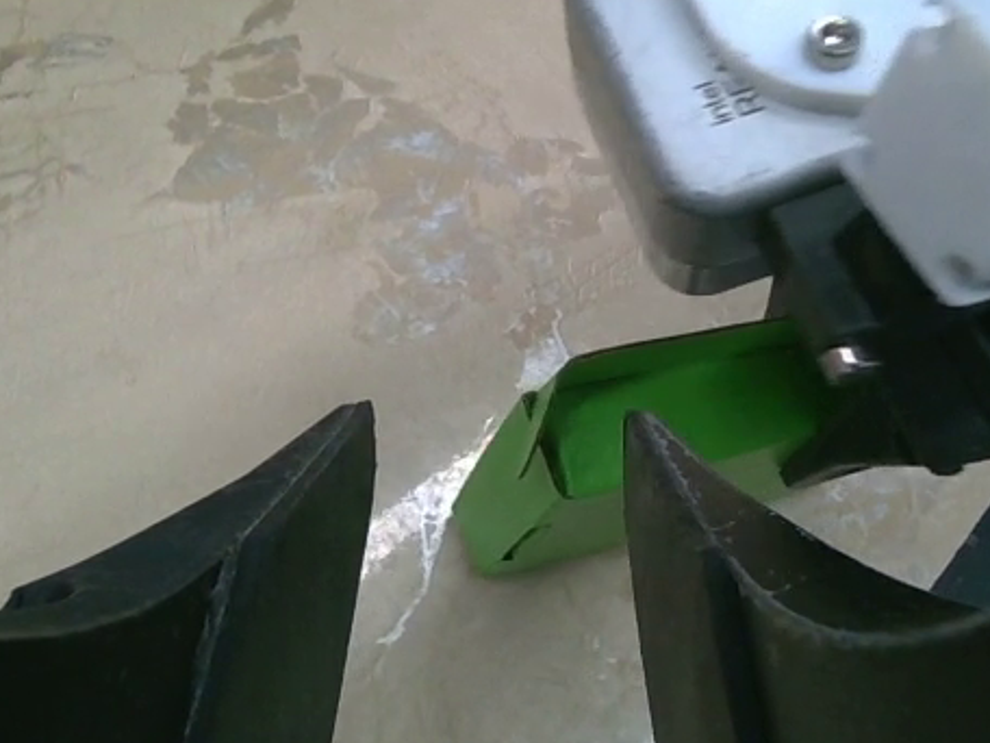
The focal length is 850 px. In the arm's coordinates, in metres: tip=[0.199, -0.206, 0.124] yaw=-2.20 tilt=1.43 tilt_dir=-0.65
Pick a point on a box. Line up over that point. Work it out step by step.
Box: pixel (587, 466)
Going straight down, the gripper lands at: (496, 427)
Gap right in the picture ~ 0.024 m
Gap up in the picture ~ 0.006 m (as if seen from straight overhead; perspective puts the point's pixel below the landing spot)
Picture right, in the arm's axes = (cos(yaw), sin(yaw)) = (cos(-2.20), sin(-2.20)) = (-0.589, -0.808)
Picture up, in the arm's axes = (-sin(yaw), cos(yaw)) = (0.808, -0.589)
Move = gap right * picture right + gap up * picture up = 0.024 * (-0.589, -0.808) + 0.006 * (0.808, -0.589) = (-0.009, -0.023) m
New position = tip + move = (0.199, -0.206) + (-0.009, -0.023) = (0.190, -0.229) m
Length of the move = sqrt((-0.009)**2 + (-0.023)**2) = 0.025 m
Lined up before moving (within 0.02 m)? 0.025 >= 0.02, so no
